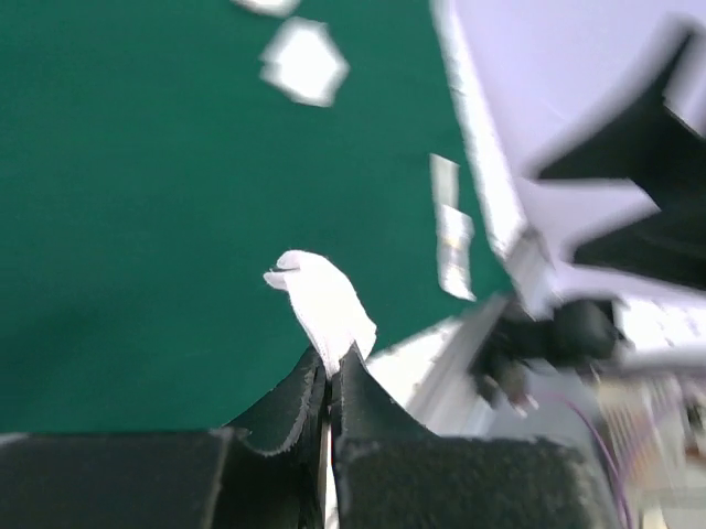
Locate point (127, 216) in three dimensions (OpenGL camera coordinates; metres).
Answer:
(-0.133, 0.030, -0.244)

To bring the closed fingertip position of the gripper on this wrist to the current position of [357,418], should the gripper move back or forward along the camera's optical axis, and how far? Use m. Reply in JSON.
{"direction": "back", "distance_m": 0.070}

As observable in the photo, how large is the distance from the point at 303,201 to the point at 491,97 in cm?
50.9

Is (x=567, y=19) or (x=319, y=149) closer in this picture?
(x=319, y=149)

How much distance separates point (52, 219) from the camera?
0.709ft

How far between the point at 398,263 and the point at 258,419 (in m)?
0.370

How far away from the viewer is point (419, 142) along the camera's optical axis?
1.687 feet

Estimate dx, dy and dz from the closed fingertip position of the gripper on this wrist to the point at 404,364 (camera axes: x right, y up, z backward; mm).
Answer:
(52, -70, -276)

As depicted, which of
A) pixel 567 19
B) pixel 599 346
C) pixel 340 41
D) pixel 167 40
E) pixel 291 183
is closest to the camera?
pixel 167 40

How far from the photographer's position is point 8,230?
20.2cm

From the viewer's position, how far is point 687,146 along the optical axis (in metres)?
0.264

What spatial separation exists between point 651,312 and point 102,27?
22.34 inches

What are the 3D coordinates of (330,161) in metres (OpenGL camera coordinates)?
(-0.027, 0.096, -0.387)

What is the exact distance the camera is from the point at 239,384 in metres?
0.282

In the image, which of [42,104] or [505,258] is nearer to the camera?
[42,104]

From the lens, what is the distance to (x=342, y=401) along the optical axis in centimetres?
8.8

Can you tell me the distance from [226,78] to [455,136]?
366 mm

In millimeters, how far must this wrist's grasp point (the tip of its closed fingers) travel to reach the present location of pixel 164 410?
151

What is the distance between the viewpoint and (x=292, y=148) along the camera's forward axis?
0.354 meters

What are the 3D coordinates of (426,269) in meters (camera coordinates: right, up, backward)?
(0.074, -0.002, -0.480)

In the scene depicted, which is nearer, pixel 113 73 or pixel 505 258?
pixel 113 73

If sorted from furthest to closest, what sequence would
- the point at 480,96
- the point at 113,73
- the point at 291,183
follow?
the point at 480,96 > the point at 291,183 > the point at 113,73

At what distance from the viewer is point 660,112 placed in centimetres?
26.8

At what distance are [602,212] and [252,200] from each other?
0.637 meters

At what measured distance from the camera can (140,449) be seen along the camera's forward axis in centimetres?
3.2

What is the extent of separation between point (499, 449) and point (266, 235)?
0.985ft

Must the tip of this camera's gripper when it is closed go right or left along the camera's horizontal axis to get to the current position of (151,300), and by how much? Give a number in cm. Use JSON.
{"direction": "left", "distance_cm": 11.2}
